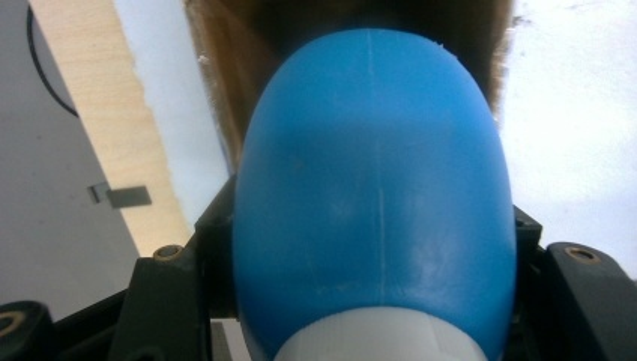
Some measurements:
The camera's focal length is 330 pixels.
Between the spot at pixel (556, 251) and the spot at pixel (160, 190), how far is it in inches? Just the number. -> 13
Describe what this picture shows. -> A black gripper holds a smooth, rounded blue plastic object with a white part at its near end, above what looks like an open brown box.
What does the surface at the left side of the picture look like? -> It is a pale, wood-coloured surface with a white covering over part of it, next to a grey area.
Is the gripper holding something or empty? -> Holding something
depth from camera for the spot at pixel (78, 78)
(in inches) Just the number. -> 12
